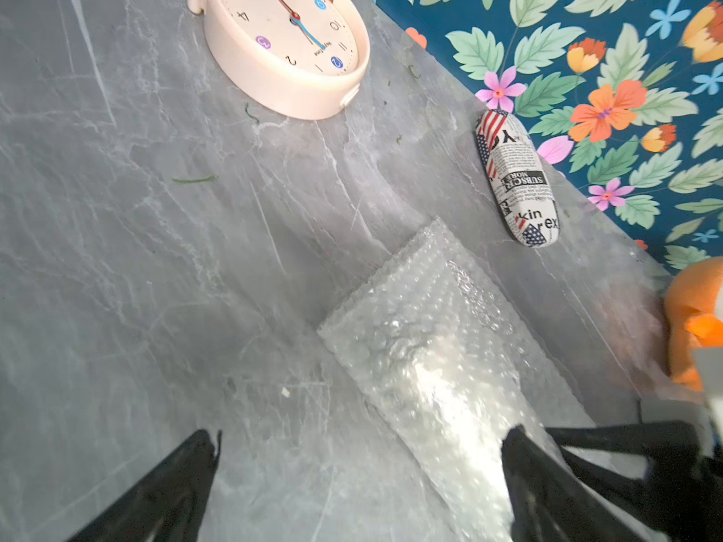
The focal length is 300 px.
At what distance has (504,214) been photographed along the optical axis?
324 millimetres

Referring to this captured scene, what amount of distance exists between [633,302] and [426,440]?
1.369ft

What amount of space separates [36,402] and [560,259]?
17.66 inches

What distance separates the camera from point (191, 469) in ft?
0.260

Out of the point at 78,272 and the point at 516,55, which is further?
the point at 516,55

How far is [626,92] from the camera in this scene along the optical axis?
0.377 meters

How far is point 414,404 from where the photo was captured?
184 millimetres

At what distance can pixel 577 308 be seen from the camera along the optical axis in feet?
1.133

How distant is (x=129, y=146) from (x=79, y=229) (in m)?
0.055

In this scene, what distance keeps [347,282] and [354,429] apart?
8.9 cm

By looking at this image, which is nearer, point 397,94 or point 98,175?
point 98,175

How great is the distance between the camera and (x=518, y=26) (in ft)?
1.181

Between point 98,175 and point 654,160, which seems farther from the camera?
point 654,160

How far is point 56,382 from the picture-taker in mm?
134

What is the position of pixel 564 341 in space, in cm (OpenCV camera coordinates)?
(21.1, 6.9, 31.2)

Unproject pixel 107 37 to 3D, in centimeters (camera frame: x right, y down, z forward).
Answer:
(-16.1, -13.9, 19.6)

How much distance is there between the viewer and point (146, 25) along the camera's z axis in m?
0.211

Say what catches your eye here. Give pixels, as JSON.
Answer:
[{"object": "bubble wrap", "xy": [419, 337]}]
